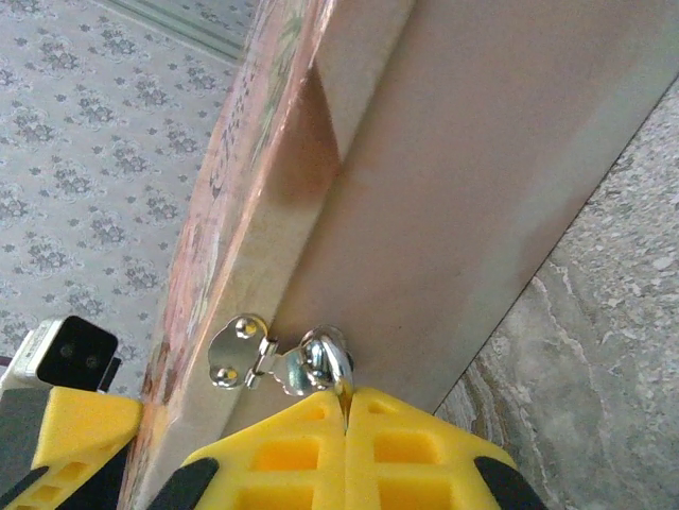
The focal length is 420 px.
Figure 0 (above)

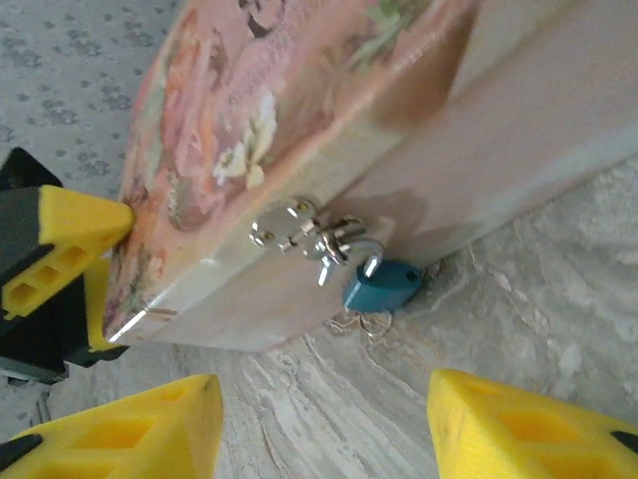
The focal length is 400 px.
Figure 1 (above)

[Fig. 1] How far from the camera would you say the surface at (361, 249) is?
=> Approx. 12.7 centimeters.
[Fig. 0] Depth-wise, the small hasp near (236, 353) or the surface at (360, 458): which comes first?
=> The surface at (360, 458).
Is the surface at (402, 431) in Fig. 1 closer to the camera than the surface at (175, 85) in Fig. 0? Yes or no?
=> Yes.
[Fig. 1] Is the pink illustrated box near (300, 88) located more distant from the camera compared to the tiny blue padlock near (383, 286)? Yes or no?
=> No.
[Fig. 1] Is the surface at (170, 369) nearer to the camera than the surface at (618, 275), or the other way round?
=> The surface at (618, 275).
